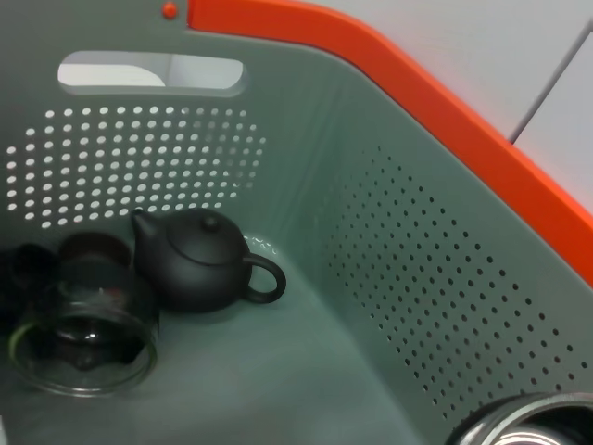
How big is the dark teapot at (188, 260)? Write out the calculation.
Real size ≈ 8.9 cm
Endpoints: (134, 261), (266, 259)
Size in the image = √((266 − 134)² + (261 − 259)²) = 132 px
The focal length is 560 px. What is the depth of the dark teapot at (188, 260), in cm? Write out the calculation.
Distance from the camera = focal length × real size ÷ size in the image = 560 × 8.9 ÷ 132 = 37.8 cm
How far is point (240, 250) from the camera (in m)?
0.387
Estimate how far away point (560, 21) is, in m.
0.302
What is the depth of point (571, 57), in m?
0.299
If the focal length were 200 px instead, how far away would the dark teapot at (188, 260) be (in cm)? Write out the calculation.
Distance from the camera = focal length × real size ÷ size in the image = 200 × 8.9 ÷ 132 = 13.5 cm
